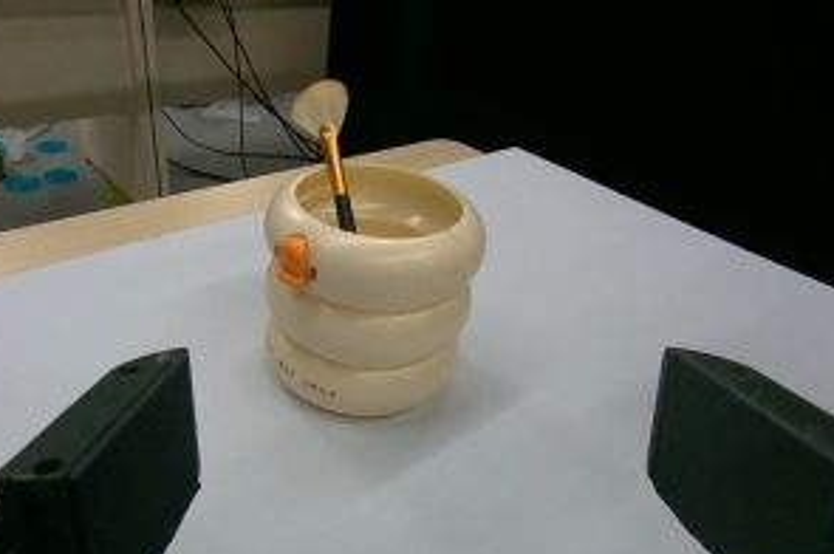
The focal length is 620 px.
Please work out how wide the holder at pixel column 374, row 289 is. -> 9.3 centimetres
how far apart the brush at pixel column 329, row 139 and the holder at pixel column 374, row 289 -> 8.3 centimetres
